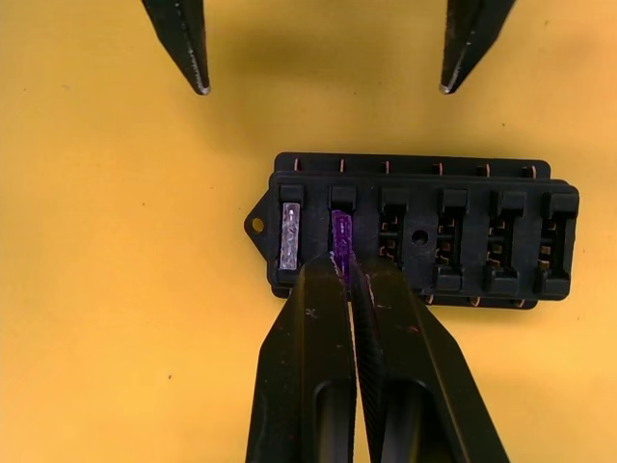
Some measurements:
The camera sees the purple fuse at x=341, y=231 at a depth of 107 mm.
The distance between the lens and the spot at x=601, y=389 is 130 mm.
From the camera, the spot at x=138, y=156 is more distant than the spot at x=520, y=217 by 27 mm.
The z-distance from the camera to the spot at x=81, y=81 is 134 mm.
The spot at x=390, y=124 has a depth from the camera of 131 mm.
